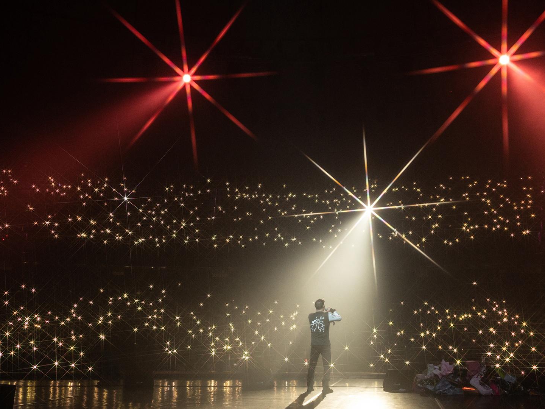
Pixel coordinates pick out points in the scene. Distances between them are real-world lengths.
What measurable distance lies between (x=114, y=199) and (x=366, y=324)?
530 cm

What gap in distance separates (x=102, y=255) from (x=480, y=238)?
6.64 metres

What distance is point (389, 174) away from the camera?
817 centimetres

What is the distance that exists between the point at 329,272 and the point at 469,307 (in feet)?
8.98

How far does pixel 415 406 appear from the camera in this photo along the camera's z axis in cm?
506

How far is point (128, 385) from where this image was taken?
23.3 ft

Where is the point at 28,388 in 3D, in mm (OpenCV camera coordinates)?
(-3765, 2849, 7312)

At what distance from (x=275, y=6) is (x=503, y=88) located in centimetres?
387

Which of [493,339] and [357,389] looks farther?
[493,339]

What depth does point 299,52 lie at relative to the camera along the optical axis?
7351 mm

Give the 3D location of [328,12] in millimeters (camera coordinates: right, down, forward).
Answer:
(807, -2764, 6590)

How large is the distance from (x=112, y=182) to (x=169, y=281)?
2.07m

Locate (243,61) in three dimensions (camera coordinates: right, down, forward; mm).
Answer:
(-468, -2301, 7461)

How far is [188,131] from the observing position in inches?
324

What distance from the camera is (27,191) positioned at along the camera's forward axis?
779 cm

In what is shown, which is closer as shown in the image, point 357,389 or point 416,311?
point 357,389

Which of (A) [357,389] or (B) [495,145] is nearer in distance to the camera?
(A) [357,389]

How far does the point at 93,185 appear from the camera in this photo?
8231 millimetres

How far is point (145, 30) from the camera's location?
21.4 ft

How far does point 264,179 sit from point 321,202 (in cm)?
114

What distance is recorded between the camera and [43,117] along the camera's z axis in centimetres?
735
